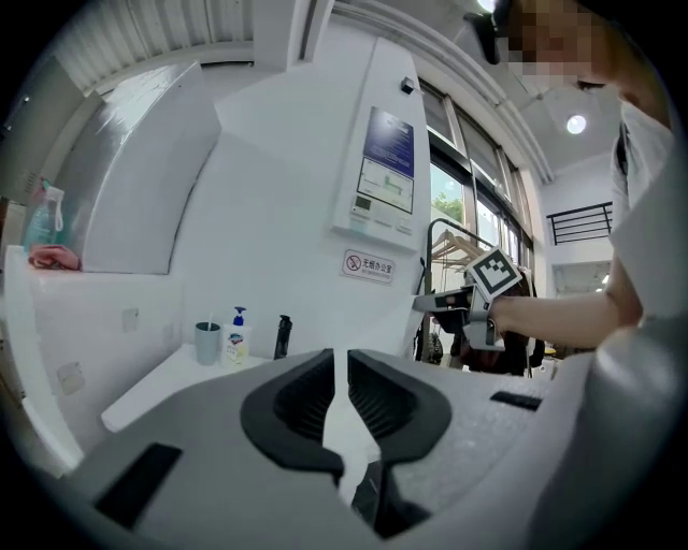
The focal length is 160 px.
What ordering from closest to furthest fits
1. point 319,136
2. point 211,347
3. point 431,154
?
point 211,347 → point 319,136 → point 431,154

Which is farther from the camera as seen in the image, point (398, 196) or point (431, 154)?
point (431, 154)

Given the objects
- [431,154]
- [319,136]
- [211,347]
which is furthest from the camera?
[431,154]

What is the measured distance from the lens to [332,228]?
0.647 meters

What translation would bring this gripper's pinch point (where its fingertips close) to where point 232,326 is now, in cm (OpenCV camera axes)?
(-34.0, 11.2, 31.6)

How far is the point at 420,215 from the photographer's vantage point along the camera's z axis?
30.14 inches

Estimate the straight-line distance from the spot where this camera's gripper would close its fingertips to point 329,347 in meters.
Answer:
0.593

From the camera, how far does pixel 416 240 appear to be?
74.3cm

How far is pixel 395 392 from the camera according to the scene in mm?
63

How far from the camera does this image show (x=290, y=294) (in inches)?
23.78

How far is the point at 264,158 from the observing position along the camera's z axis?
0.583m

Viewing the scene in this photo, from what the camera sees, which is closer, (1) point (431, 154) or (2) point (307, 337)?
(2) point (307, 337)

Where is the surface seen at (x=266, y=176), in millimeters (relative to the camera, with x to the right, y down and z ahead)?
(-316, -398, 584)

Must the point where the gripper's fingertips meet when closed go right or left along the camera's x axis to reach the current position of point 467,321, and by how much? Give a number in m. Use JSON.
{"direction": "right", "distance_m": 0.209}

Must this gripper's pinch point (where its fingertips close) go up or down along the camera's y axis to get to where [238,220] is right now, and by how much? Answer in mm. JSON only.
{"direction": "up", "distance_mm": 251}

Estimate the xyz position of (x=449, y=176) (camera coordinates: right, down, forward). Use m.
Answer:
(1.243, -1.097, 1.503)

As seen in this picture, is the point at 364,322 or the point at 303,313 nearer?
the point at 303,313

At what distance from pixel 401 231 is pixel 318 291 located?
1.521 feet

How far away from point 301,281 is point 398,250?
47.1 centimetres

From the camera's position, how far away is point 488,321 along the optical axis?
0.651 feet

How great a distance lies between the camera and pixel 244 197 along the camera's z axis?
55.8 cm

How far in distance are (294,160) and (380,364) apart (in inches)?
31.59

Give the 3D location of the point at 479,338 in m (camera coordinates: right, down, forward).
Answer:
(0.225, 0.110, 0.206)

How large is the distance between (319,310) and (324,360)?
561mm

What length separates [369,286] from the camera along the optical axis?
708 mm

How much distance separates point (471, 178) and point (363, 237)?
184.9cm

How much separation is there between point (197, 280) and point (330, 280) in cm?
52.5
